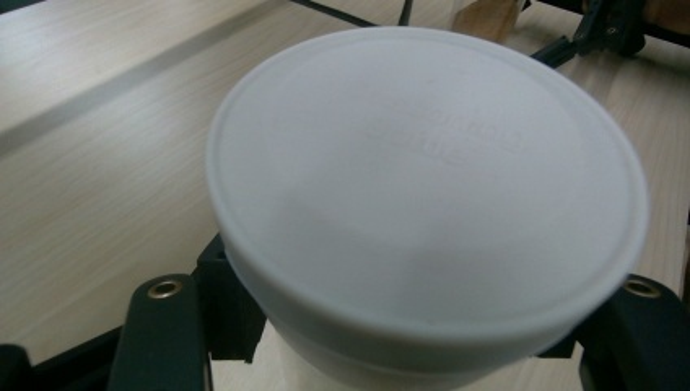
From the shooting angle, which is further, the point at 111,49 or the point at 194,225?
the point at 111,49

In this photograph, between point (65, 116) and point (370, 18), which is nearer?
point (65, 116)

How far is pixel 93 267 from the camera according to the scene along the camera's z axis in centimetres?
17.8

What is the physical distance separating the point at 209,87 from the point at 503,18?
253 millimetres

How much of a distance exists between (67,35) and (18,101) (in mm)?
101

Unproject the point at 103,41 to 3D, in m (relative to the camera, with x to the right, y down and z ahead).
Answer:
(-0.216, -0.138, 0.314)

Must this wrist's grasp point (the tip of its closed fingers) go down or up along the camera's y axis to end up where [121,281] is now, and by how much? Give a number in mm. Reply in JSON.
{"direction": "down", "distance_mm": 36}

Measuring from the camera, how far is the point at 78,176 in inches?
8.40

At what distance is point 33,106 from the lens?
0.25 metres

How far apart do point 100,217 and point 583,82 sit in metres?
0.40

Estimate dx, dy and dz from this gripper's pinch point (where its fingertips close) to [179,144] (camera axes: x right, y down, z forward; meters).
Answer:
(-0.121, -0.041, 0.125)

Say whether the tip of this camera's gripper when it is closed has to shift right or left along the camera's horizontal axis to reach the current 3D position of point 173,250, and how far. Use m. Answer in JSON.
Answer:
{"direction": "left", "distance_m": 0.101}

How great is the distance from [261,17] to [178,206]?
0.804 ft

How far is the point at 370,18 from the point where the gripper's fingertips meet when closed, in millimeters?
327

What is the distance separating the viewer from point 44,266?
176 mm

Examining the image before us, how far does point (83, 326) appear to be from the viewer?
0.16 meters

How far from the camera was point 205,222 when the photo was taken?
199 millimetres

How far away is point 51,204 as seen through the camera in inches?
7.85

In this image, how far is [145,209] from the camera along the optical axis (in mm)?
202

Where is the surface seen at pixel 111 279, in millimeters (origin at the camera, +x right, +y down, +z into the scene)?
(-116, 42, 175)

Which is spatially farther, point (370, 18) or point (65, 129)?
point (370, 18)

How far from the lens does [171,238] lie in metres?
0.19

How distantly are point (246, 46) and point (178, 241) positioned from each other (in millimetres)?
208

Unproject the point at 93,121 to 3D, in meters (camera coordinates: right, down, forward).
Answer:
(-0.176, -0.052, 0.246)

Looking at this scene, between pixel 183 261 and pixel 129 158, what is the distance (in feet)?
0.30
